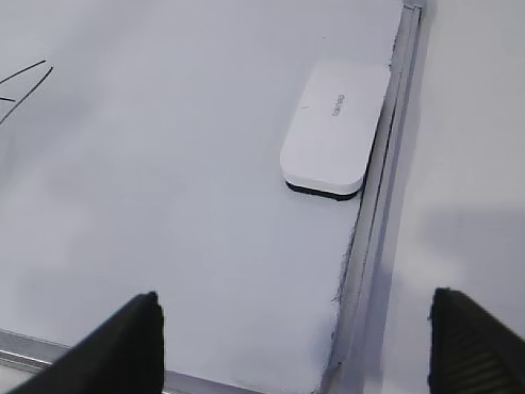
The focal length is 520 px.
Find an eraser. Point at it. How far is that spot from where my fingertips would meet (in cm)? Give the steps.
Where the fingertips would meet: at (294, 324), depth ≈ 12.1 cm
Eraser: at (333, 129), depth ≈ 38.0 cm
Ahead = object depth - fingertip depth = 38.0 - 12.1 = 25.9 cm
Right of the fingertips ≈ 2.6 cm
Down from the fingertips ≈ -8.8 cm
Total distance = sqrt(ahead^2 + right^2 + down^2) = sqrt(25.9^2 + 2.6^2 + (-8.8)^2) = 27.5 cm
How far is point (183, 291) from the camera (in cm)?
33.6
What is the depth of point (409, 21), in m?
0.50
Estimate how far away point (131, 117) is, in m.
0.43
